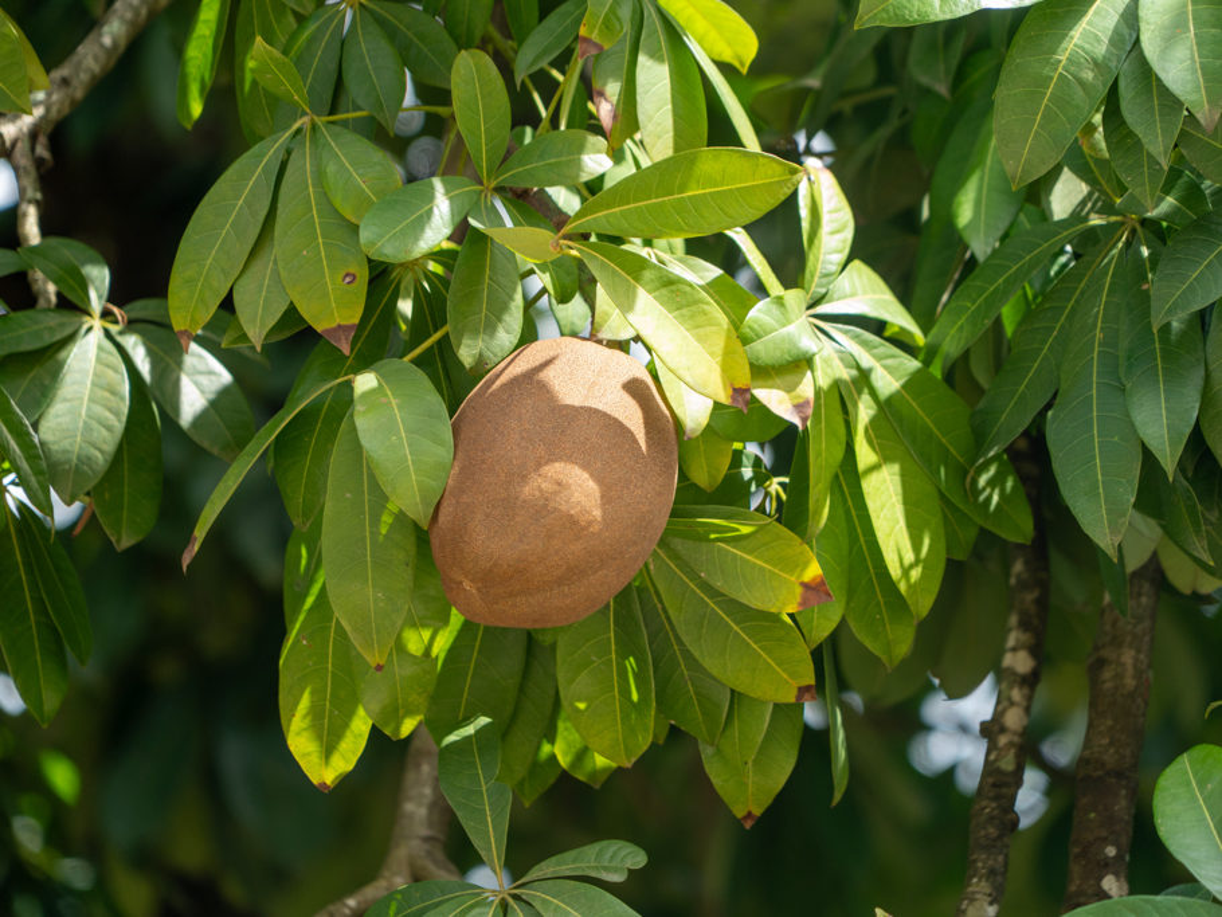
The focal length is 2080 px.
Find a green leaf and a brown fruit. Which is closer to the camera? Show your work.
Green leaf: pixel (1096, 416), depth ≈ 117.4 cm
Brown fruit: pixel (555, 485), depth ≈ 103.2 cm
Comparison: 103.2 < 117.4
Closer to the camera: brown fruit
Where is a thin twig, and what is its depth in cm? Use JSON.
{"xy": [31, 214], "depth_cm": 139.1}
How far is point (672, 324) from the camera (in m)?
1.075
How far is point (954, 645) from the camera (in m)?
1.571
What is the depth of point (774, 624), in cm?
116.9
